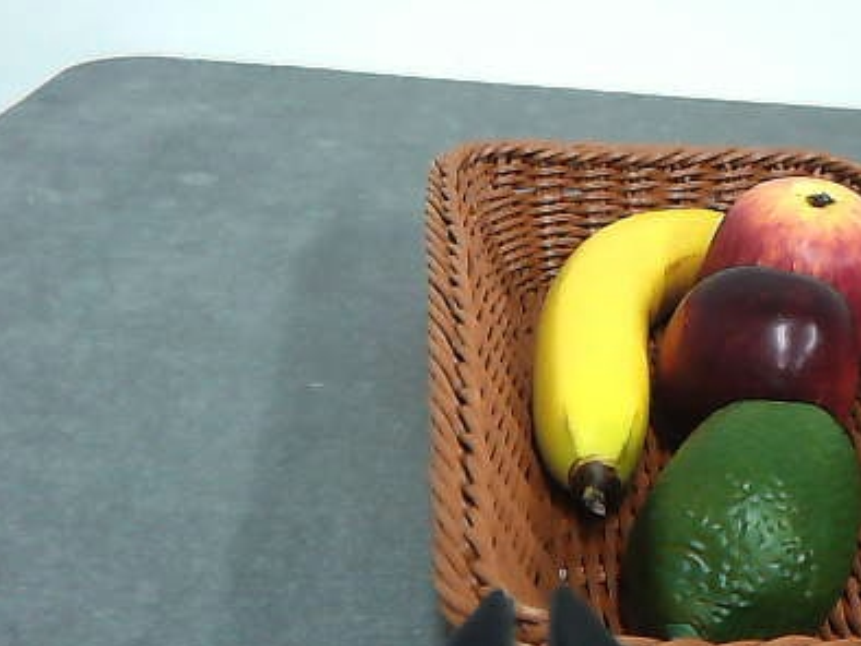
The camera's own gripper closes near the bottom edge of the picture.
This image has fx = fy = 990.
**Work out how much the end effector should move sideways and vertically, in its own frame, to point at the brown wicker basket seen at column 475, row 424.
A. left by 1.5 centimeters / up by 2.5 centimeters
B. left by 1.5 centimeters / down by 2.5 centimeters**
B

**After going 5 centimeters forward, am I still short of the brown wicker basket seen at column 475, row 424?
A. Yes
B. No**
A

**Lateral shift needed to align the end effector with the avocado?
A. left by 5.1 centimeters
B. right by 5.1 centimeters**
B

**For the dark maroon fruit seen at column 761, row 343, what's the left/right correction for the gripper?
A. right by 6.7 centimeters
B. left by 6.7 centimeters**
A

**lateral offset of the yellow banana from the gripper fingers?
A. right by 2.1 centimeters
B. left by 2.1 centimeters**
A

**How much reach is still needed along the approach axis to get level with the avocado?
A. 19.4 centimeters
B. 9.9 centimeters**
B

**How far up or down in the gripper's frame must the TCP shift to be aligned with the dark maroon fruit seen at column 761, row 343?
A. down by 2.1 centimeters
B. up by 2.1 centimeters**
A

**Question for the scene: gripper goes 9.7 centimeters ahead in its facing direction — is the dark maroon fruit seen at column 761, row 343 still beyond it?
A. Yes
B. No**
A

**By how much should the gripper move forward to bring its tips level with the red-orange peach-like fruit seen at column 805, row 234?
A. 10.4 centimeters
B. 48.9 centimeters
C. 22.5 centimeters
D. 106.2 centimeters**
C

